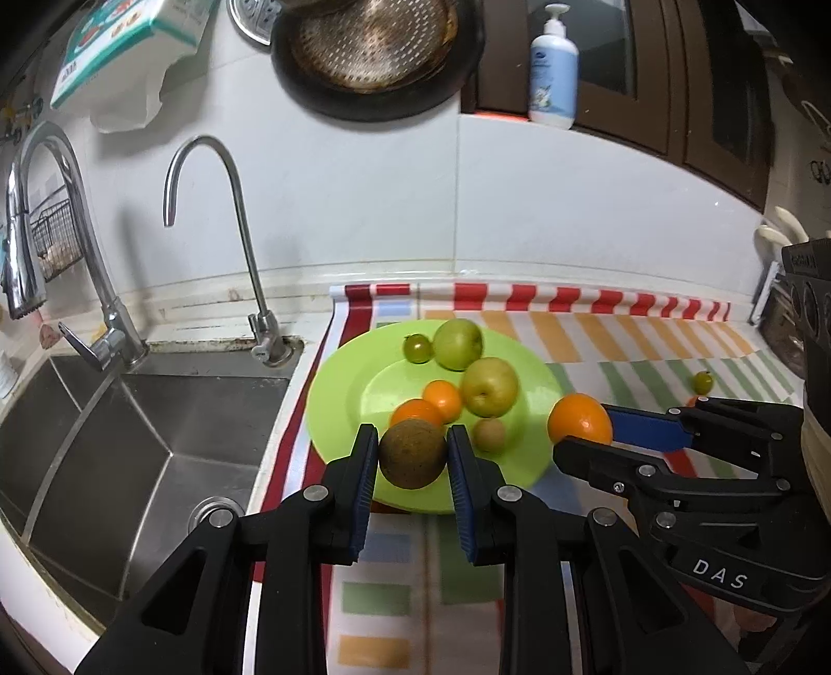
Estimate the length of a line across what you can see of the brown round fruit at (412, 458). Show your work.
True size ≈ 2.7 cm
Endpoints: (412, 418), (412, 489)
Size in pixels = 489 - 418 = 71 px
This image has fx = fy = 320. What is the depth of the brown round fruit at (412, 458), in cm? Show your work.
Depth = focal length × true size / size in pixels = 320 × 2.7 / 71 = 12.2 cm
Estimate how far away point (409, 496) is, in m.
0.191
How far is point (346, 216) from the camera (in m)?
0.356
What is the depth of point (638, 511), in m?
0.080
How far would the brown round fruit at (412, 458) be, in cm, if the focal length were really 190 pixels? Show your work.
Depth = focal length × true size / size in pixels = 190 × 2.7 / 71 = 7.2 cm
